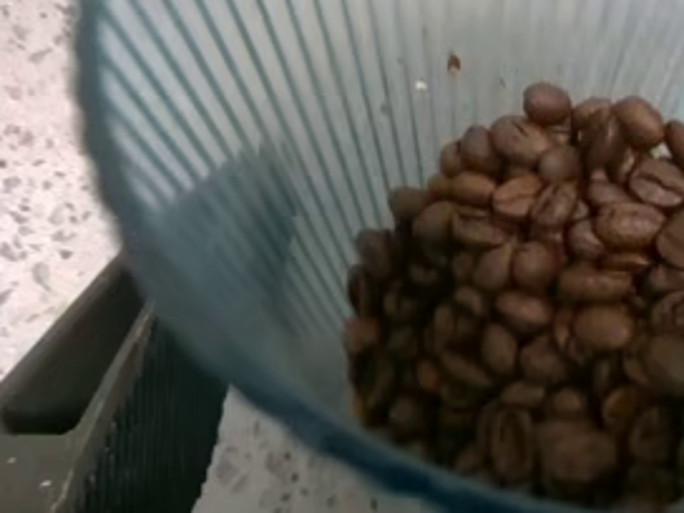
- Which is closer to the camera if you compare the spot at pixel (x=650, y=242) and the spot at pixel (x=373, y=245)?
= spot at pixel (x=650, y=242)
- Which is closer to the camera if you compare the spot at pixel (x=670, y=436) and the cup seen at (x=325, y=26)?
= spot at pixel (x=670, y=436)
- Checking: how far is the spot at pixel (x=451, y=423) from my camera right now? Give it in centimeters.
= 11.5
- How far back from the lens is the spot at pixel (x=642, y=315)? Give it in centimeters.
= 10.7
- Report the depth value at the spot at pixel (x=650, y=182). Give it in centimeters.
= 11.4
- Range to the spot at pixel (x=642, y=335)? Give it in centimeters.
= 10.6
- what is distance between the spot at pixel (x=642, y=335) and the cup seen at (x=325, y=26)
Give it in centimeters.
= 7.3
- Estimate, in the real 3D scene, the distance from the spot at pixel (x=451, y=423) to the spot at pixel (x=650, y=182). Give it in centimeters.
= 4.6
